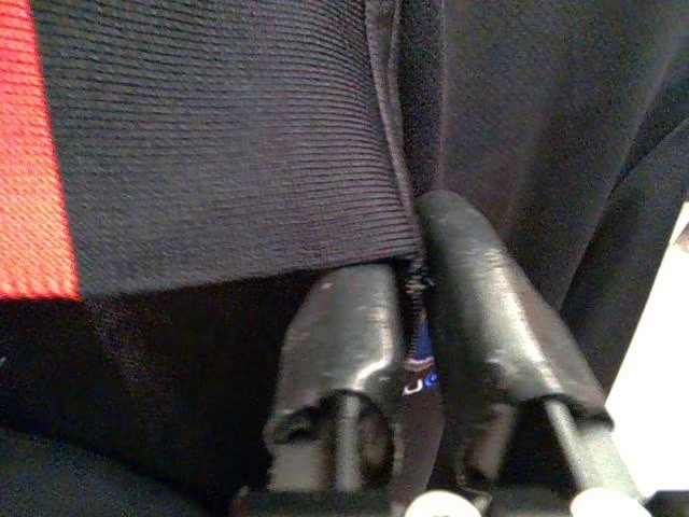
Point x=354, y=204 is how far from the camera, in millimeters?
71 millimeters

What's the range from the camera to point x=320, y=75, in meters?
0.074 meters

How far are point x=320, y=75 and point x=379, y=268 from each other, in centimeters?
3.5 centimeters

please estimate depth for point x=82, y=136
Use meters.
0.061 meters

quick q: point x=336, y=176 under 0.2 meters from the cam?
yes

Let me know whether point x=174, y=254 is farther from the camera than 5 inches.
no

